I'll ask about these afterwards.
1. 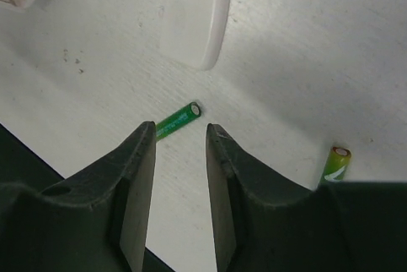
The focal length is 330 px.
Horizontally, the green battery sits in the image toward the right.
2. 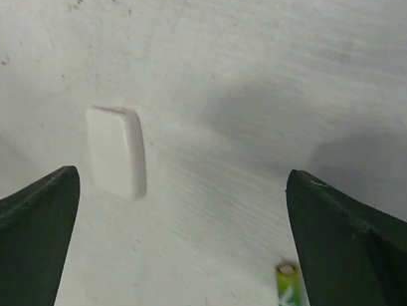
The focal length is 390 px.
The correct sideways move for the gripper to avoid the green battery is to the left.
